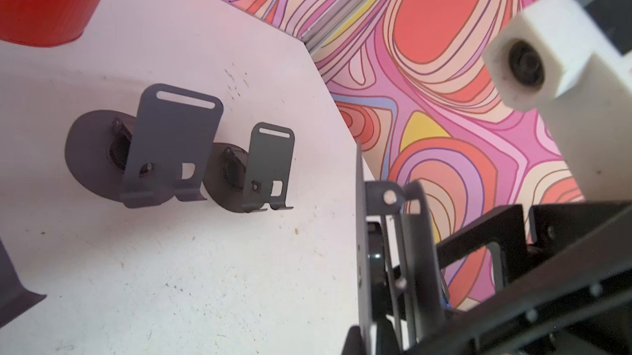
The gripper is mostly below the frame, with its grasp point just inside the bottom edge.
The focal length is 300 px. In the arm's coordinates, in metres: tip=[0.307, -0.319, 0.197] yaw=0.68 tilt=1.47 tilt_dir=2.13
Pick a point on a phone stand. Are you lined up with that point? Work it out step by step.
Phone stand: at (362, 235)
Where the gripper would land if lowered straight down: (359, 343)
Offset right in the image ≈ -0.015 m
Offset up in the image ≈ 0.025 m
Image right, in the arm's axes = (cos(yaw), sin(yaw)) = (cos(0.68), sin(0.68)) = (0.778, 0.629)
Image up, in the arm's axes = (-sin(yaw), cos(yaw)) = (-0.629, 0.778)
Move = offset right × image right + offset up × image up = -0.015 × (0.778, 0.629) + 0.025 × (-0.629, 0.778) = (-0.027, 0.010) m
Target = tip + move = (0.307, -0.319) + (-0.027, 0.010) = (0.280, -0.309) m
Length of the move = √((-0.027)² + 0.010²) = 0.029 m
Lined up (within 0.02 m)? 0.029 ≥ 0.02, so no
